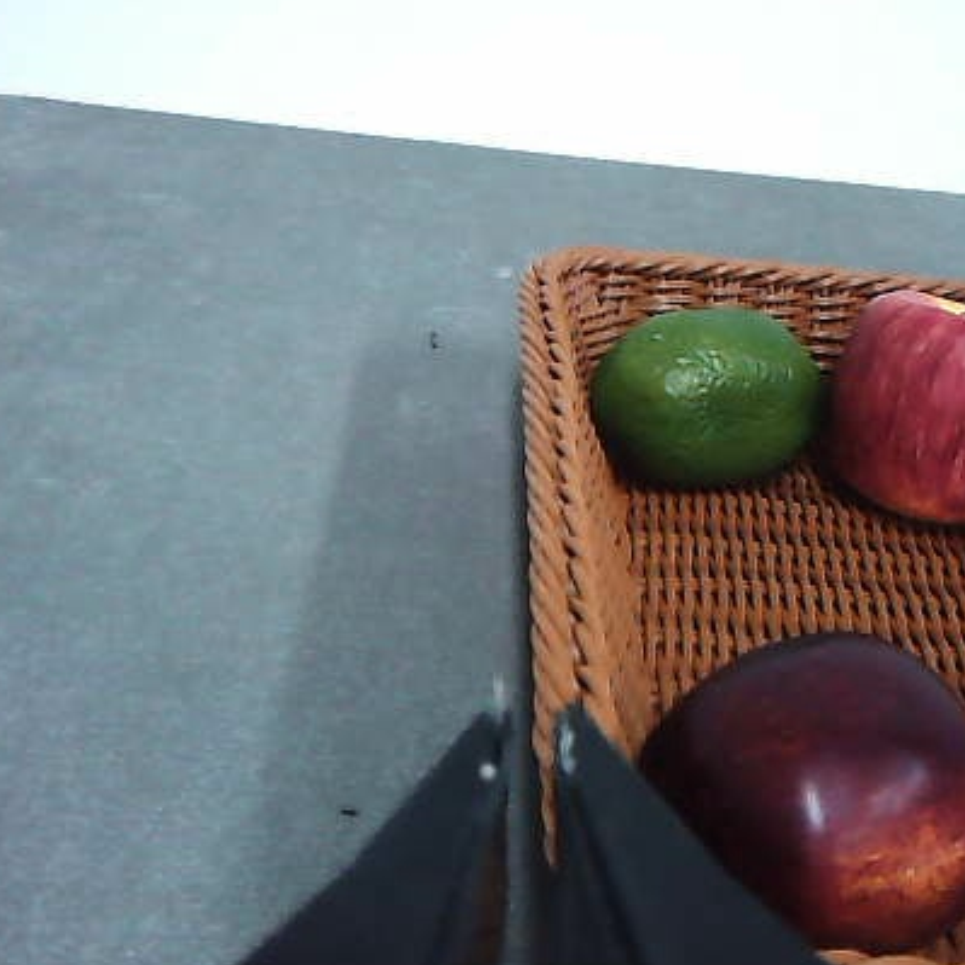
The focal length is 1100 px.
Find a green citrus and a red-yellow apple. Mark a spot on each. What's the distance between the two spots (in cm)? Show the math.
Green citrus: pixel (709, 393), depth: about 33.7 cm
Red-yellow apple: pixel (944, 402), depth: about 32.9 cm
Gap in the image plane: about 6.9 cm
Depth gap = 33.7 - 32.9 = 0.8 cm
Distance = sqrt(gap in the image plane^2 + depth gap^2) = sqrt(6.9^2 + 0.8^2) = 6.9 cm
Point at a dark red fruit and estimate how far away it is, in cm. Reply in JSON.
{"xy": [828, 784], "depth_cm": 19.2}
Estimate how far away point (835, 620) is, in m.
0.32
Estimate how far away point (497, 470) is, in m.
0.39
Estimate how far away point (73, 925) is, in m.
0.23
